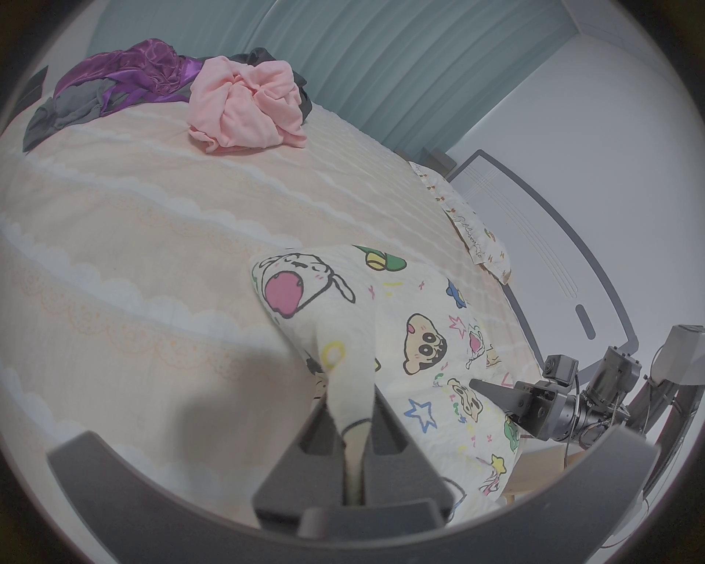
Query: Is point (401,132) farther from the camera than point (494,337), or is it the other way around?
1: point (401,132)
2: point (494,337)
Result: 1
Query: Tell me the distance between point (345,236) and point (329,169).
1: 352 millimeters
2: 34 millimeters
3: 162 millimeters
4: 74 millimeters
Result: 3
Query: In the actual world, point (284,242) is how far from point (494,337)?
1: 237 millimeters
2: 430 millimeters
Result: 2
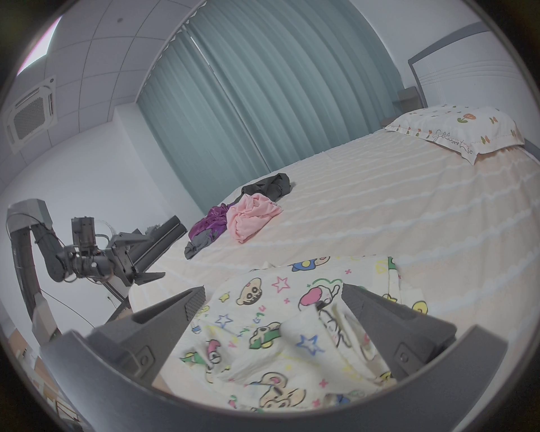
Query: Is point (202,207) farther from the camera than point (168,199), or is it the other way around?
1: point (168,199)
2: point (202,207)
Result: 2
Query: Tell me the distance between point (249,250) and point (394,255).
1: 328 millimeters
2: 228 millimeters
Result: 1
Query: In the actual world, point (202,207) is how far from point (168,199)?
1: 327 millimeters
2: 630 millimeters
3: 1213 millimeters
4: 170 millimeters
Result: 2
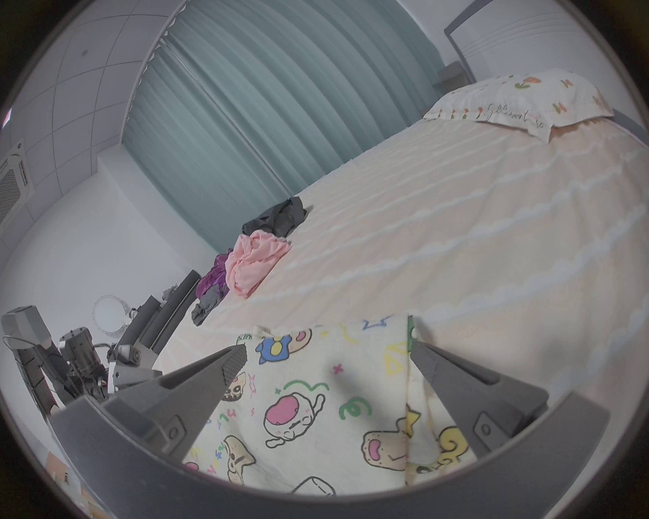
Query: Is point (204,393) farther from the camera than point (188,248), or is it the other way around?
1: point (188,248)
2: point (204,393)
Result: 1
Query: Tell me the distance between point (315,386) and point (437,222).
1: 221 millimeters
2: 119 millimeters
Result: 1
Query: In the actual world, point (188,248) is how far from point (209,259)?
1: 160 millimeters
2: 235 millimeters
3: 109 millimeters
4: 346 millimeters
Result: 4
